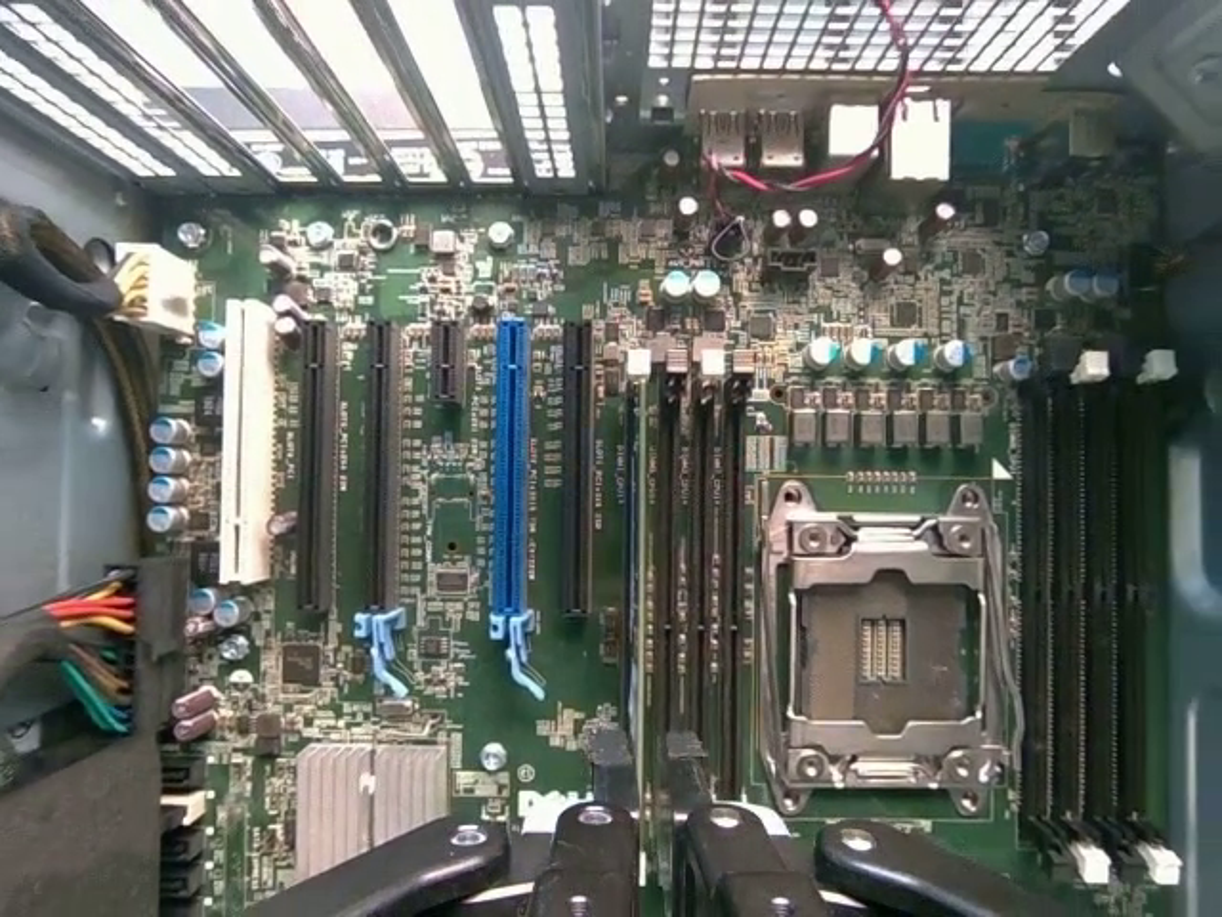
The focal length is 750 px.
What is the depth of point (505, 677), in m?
0.237
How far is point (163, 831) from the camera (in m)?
0.222
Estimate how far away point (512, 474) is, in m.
0.231
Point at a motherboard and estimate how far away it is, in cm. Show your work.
Location: (524, 478)
Edges: (163, 543), (1156, 541)
Span in pixels = √((1156 - 163)² + (543 - 541)²) = 993 px
Physical span ≈ 31.6 cm
Depth = focal length × physical span / span in pixels = 750 × 31.6 / 993 = 23.9 cm
